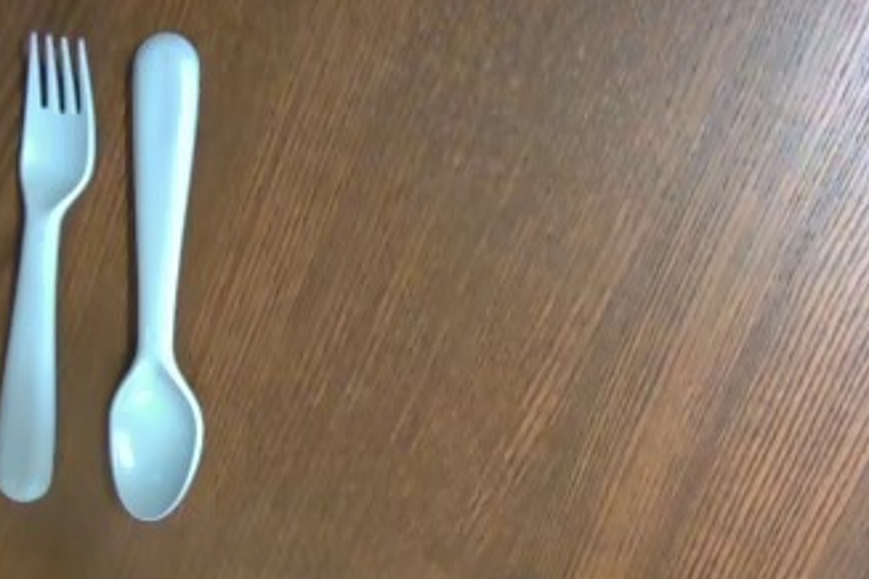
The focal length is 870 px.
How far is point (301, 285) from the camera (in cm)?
29.0
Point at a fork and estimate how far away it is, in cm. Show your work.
Pixel: (57, 160)
Opposite edges: (27, 501), (67, 41)
Size in the image = sqrt((67 - 27)**2 + (501 - 41)**2) = 462 px
True size ~ 16.1 cm
Depth = focal length * true size / size in the image = 870 * 16.1 / 462 = 30.3 cm
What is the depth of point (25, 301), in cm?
29.6
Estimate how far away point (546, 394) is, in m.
0.285
